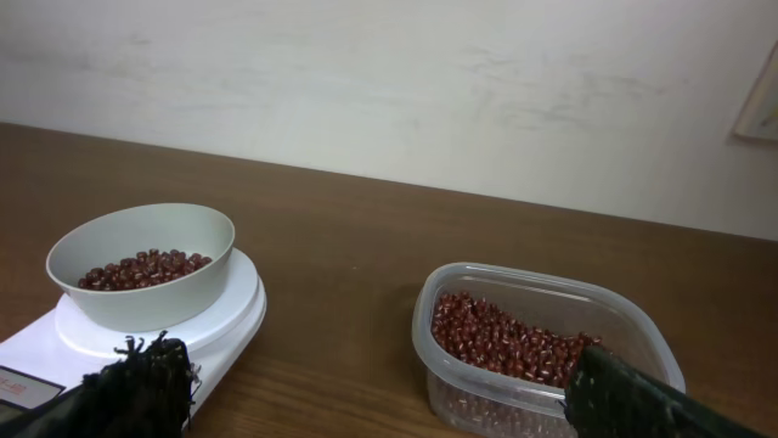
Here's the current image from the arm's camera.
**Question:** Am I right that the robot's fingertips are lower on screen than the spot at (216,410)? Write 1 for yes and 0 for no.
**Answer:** 0.

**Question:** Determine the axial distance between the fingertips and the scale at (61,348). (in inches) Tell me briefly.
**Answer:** About 5 inches along the axis.

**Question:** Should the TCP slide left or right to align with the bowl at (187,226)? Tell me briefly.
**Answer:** Left.

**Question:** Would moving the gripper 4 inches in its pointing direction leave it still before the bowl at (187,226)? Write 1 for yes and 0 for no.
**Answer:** 1

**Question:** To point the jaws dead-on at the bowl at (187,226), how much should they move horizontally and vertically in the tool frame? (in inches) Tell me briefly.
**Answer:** Move 7 inches left and 3 inches down.

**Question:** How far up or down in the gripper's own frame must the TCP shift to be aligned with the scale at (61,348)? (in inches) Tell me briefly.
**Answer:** Shift 5 inches down.

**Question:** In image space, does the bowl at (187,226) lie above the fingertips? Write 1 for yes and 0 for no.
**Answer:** 1.

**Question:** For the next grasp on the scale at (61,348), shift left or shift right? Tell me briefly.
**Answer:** Easy: left.

